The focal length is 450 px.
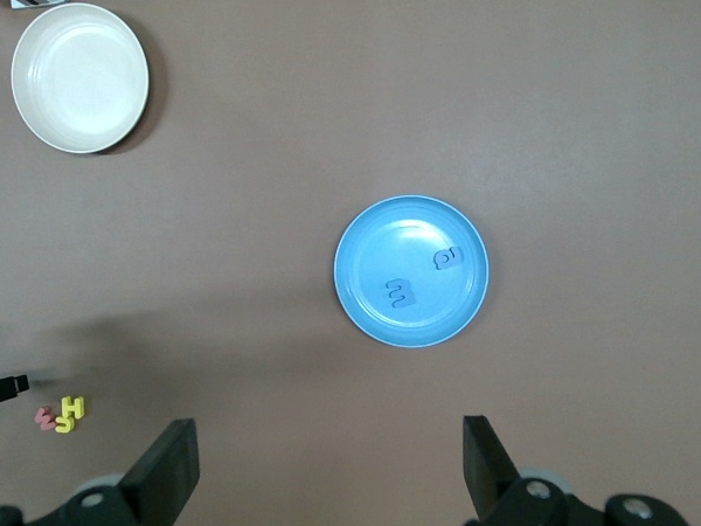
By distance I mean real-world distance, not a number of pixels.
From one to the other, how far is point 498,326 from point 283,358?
29.6 cm

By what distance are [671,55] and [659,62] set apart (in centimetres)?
1.5

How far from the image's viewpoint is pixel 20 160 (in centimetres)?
66.2

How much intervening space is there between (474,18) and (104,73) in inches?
19.92

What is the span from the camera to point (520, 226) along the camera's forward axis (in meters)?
0.58

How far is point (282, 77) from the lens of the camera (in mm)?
602

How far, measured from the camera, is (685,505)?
0.58m

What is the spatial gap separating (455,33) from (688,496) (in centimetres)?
67.5

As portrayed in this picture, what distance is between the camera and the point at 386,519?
0.64 meters

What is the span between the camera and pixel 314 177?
608 millimetres

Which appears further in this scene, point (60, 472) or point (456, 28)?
point (60, 472)

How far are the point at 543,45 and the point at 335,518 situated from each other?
69.9 centimetres

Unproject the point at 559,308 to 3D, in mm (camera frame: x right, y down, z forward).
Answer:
(272, 59, 581)

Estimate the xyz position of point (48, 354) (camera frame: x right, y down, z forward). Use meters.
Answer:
(-0.453, 0.137, 0.684)

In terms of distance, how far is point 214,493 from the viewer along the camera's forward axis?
2.196 feet

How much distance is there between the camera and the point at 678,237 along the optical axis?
1.817 feet

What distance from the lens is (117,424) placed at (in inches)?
26.76

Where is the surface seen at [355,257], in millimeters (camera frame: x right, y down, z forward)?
(7, -7, 598)

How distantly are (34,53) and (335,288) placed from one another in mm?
533

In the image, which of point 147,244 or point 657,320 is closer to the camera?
point 657,320
